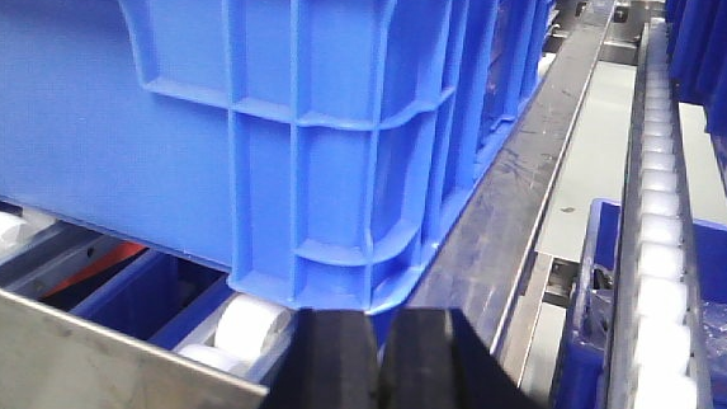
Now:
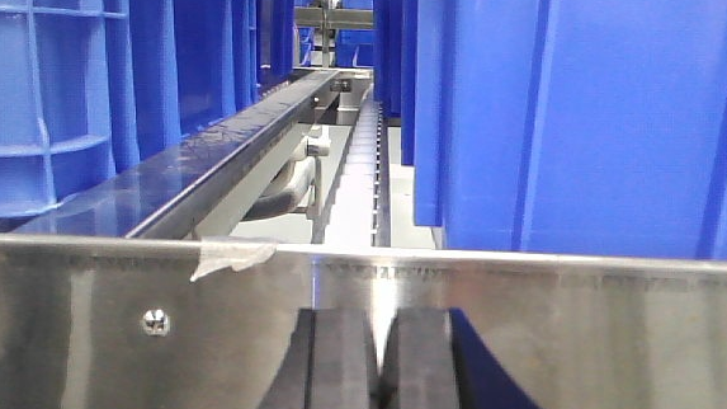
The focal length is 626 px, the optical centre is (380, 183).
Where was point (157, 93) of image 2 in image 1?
[459, 134]
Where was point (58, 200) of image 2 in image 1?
[371, 298]
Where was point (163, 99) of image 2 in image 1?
[462, 137]
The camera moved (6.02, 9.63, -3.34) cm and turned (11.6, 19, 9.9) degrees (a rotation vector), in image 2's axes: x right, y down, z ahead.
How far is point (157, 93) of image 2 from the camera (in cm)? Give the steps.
Same point in image 1: (459, 134)
Lens distortion: small
Corrected for the turn = (459, 134) rotated by (-11.6, -19, -9.9) degrees = (251, 267)
Disparity in y = 267 - 93 = 174 px
Pixels from centre = 267 - 183 = 84 px
Depth = (focal length * move down - pixels from centre * move ahead) / disparity = (626 * 9.63 - 84 * (-3.34)) / 174 = (6028.38 - (-280.56)) / 174 = 6308.94 / 174 = 36.3 cm
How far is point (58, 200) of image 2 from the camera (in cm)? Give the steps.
Same point in image 1: (371, 298)
Lens distortion: small
Corrected for the turn = (371, 298) rotated by (-11.6, -19, -9.9) degrees = (182, 467)
Disparity in y = 467 - 200 = 267 px
Pixels from centre = 467 - 183 = 284 px
Depth = (focal length * move down - pixels from centre * move ahead) / disparity = (626 * 9.63 - 284 * (-3.34)) / 267 = (6028.38 - (-948.56)) / 267 = 6976.94 / 267 = 26.1 cm
